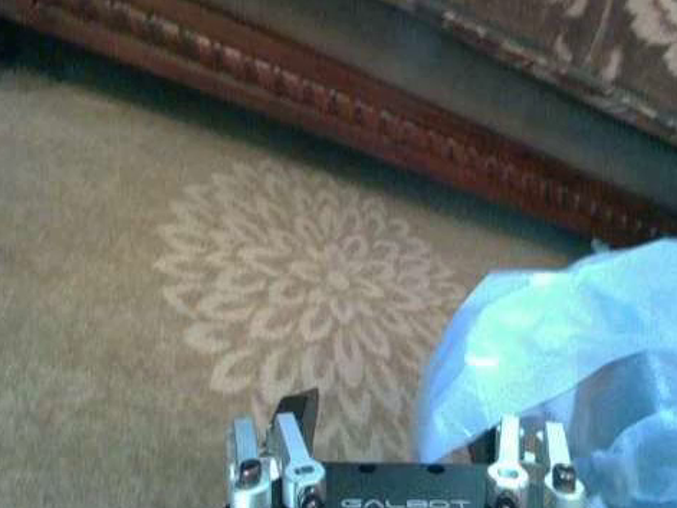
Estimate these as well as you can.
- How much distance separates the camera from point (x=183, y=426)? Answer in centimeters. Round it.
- 41 cm.
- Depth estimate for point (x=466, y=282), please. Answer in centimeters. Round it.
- 74 cm.
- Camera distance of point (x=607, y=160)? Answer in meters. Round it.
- 0.79 m.
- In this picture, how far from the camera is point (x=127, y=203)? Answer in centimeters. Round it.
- 56 cm.
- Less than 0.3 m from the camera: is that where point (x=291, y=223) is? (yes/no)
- No.
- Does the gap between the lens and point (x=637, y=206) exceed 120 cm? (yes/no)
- No.
